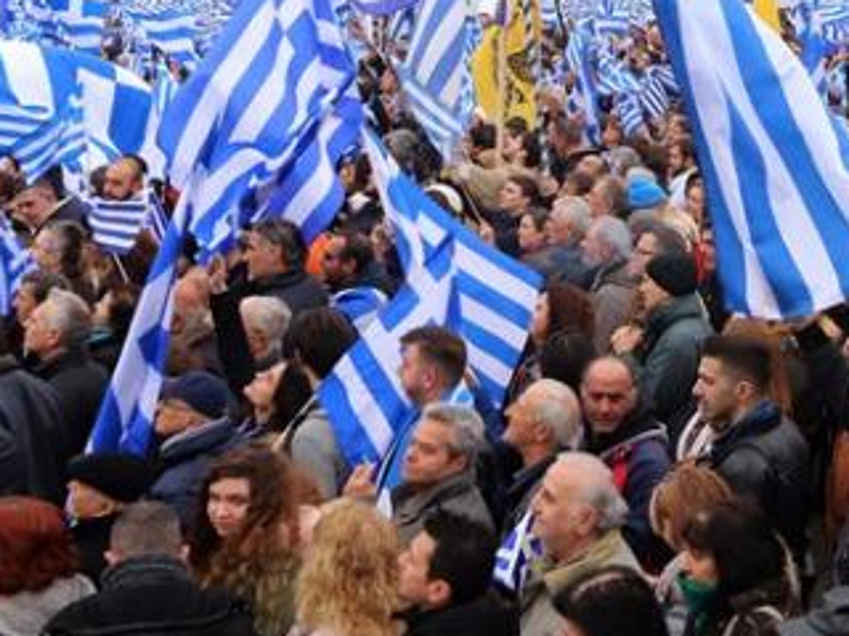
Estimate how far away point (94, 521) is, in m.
6.027
